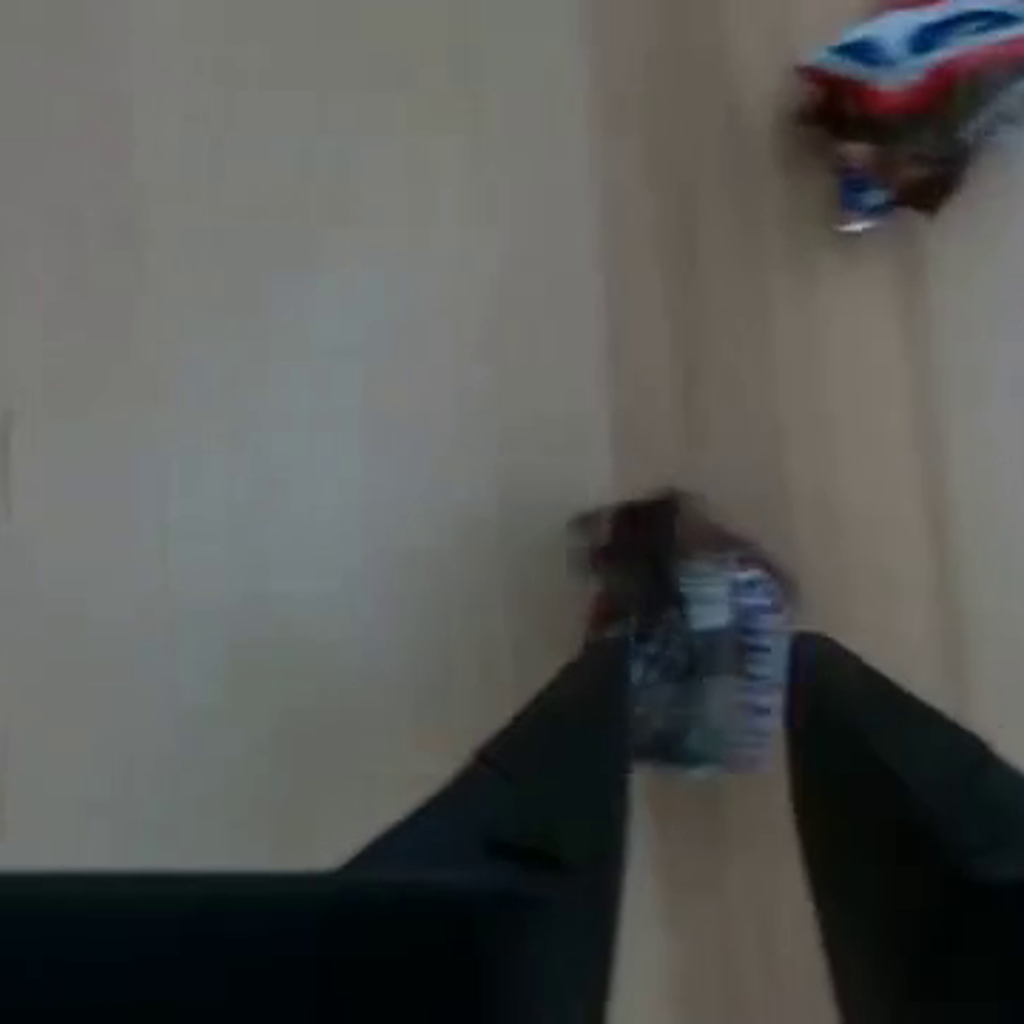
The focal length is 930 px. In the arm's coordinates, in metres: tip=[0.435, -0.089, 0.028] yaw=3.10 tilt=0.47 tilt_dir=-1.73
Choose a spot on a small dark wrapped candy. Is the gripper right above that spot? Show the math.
Small dark wrapped candy: pixel (695, 652)
Going straight down, the gripper lands at: (676, 672)
Gap right in the image ≈ 0.002 m
Gap up in the image ≈ 0.002 m
Image right, in the arm's axes = (cos(yaw), sin(yaw)) = (cos(3.10), sin(3.10)) = (-0.999, 0.042)
Image up, in the arm's axes = (-sin(yaw), cos(yaw)) = (-0.042, -0.999)
Move = gap right * image right + gap up * image up = 0.002 * (-0.999, 0.042) + 0.002 * (-0.042, -0.999) = (-0.002, -0.002) m
New position = tip + move = (0.435, -0.089) + (-0.002, -0.002) = (0.433, -0.091) m
Length of the move = sqrt((-0.002)^2 + (-0.002)^2) = 0.003 m
Lined up (within 0.02 m)? 0.003 < 0.02, so yes
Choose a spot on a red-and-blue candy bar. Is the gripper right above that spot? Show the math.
Red-and-blue candy bar: pixel (951, 69)
Going straight down, the gripper lands at: (676, 672)
Gap right in the image ≈ 0.040 m
Gap up in the image ≈ 0.084 m
Image right, in the arm's axes = (cos(yaw), sin(yaw)) = (cos(3.10), sin(3.10)) = (-0.999, 0.042)
Image up, in the arm's axes = (-sin(yaw), cos(yaw)) = (-0.042, -0.999)
Move = gap right * image right + gap up * image up = 0.040 * (-0.999, 0.042) + 0.084 * (-0.042, -0.999) = (-0.043, -0.082) m
New position = tip + move = (0.435, -0.089) + (-0.043, -0.082) = (0.392, -0.171) m
Length of the move = sqrt((-0.043)^2 + (-0.082)^2) = 0.093 m
Lined up (within 0.02 m)? 0.093 >= 0.02, so no
